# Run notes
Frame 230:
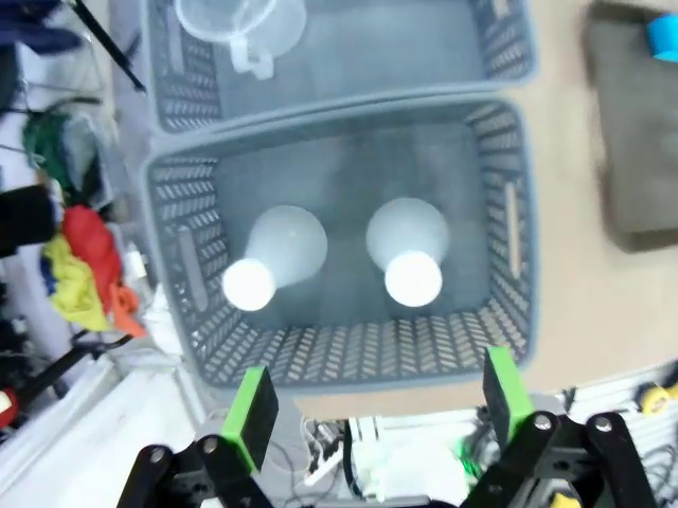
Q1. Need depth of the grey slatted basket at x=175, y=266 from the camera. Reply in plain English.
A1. Estimated at 32.4 cm.

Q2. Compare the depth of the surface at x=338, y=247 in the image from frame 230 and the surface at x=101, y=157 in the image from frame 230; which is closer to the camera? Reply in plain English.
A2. I'd say the surface at x=338, y=247 in the image from frame 230.

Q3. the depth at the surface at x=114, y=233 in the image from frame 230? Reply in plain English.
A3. About 129.6 cm.

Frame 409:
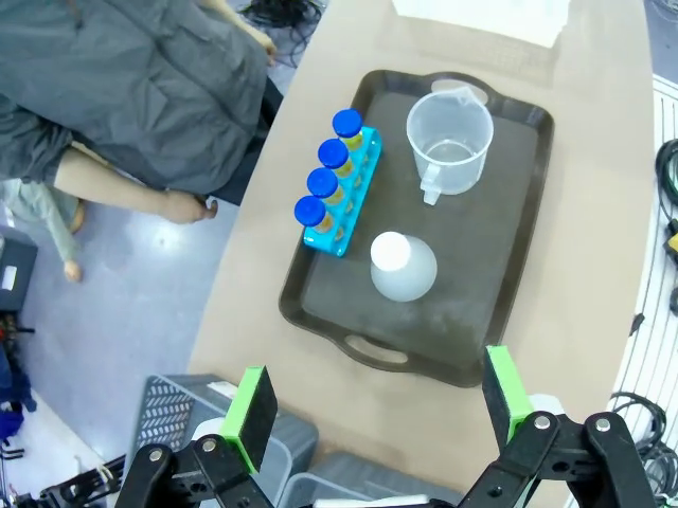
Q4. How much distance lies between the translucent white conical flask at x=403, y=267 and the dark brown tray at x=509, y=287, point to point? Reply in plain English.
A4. 17.1 cm

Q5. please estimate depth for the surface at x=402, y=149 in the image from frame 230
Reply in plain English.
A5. I'd estimate 37.4 cm.

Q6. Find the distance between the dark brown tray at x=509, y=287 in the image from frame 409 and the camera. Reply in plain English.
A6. I'd say 44.5 cm.

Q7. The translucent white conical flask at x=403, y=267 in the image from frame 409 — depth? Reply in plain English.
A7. It's 36.3 cm away.

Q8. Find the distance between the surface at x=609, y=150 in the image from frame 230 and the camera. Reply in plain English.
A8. About 34.2 cm from the camera.

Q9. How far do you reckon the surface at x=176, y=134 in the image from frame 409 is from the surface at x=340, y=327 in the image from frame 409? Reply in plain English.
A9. That's roughly 40.2 cm.

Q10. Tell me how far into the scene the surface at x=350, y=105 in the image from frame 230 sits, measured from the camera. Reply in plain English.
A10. The surface at x=350, y=105 in the image from frame 230 sits about 25.5 cm away.

